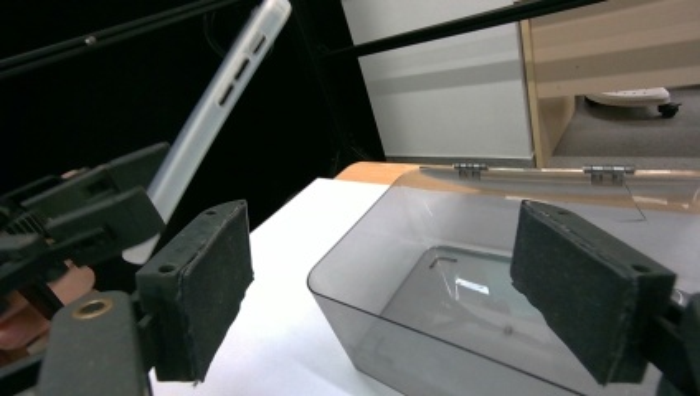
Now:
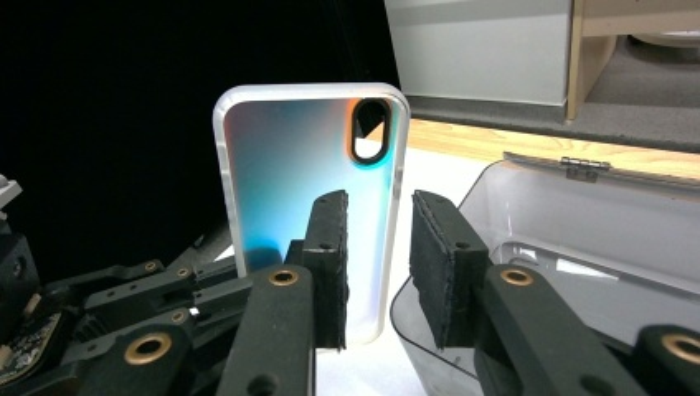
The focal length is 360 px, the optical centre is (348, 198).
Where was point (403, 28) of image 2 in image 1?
[381, 97]
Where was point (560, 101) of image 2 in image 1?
[528, 154]
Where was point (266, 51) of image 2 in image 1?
[257, 120]
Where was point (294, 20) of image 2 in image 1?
[283, 93]
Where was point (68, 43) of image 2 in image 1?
[79, 114]
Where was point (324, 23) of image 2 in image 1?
[310, 95]
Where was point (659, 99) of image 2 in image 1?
[617, 151]
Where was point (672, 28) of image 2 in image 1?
[611, 89]
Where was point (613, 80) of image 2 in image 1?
[576, 135]
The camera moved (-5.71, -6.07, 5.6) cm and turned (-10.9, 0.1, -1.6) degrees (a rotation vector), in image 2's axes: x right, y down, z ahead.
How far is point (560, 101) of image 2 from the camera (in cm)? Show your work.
In image 1: (528, 154)
Lens distortion: small
Corrected for the turn = (528, 154) rotated by (10.9, -0.1, 1.6) degrees = (537, 87)
Disparity in x = 537 - 560 = -23 px
Pixels from centre = 537 - 348 = 189 px
Depth = (focal length × move right - pixels from centre × move ahead) / disparity = (360 × (-5.71) - 189 × 5.6) / (-23) = (-2055.6 - 1058.4) / (-23) = -3114 / (-23) = 135.4 cm
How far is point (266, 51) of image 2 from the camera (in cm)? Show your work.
In image 1: (257, 120)
Lens distortion: small
Corrected for the turn = (257, 120) rotated by (10.9, -0.1, 1.6) degrees = (254, 41)
Disparity in x = 254 - 266 = -12 px
Pixels from centre = 254 - 348 = -94 px
Depth = (focal length × move right - pixels from centre × move ahead) / disparity = (360 × (-5.71) - (-94) × 5.6) / (-12) = (-2055.6 - (-526.4)) / (-12) = -1529.2 / (-12) = 127.4 cm
